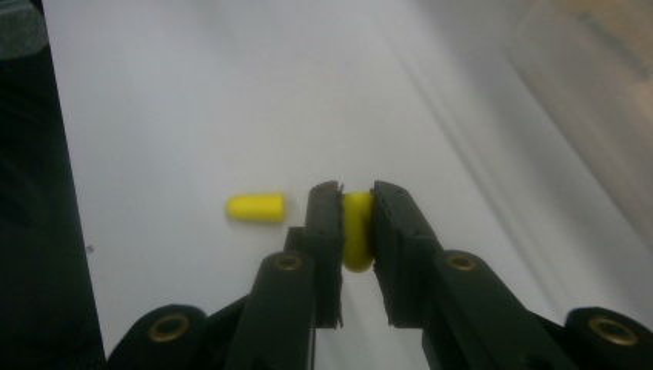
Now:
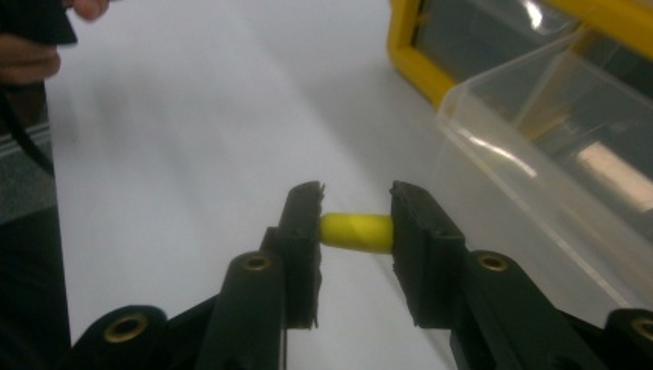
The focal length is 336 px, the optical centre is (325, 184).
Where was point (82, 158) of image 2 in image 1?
out of view
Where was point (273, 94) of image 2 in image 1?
out of view
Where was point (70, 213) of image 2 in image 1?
[60, 25]
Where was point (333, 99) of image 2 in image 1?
out of view
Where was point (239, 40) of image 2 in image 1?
out of view
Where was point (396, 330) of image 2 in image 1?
[453, 196]
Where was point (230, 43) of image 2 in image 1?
out of view
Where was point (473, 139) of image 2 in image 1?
out of view
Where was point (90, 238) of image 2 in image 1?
[88, 56]
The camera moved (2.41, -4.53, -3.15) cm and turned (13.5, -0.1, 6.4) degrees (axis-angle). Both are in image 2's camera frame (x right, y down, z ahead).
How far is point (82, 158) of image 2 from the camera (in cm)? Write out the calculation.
In image 1: out of view, so can't triangulate
Depth: about 25.1 cm
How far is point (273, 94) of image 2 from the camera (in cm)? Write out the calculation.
In image 1: out of view, so can't triangulate
Depth: about 29.1 cm
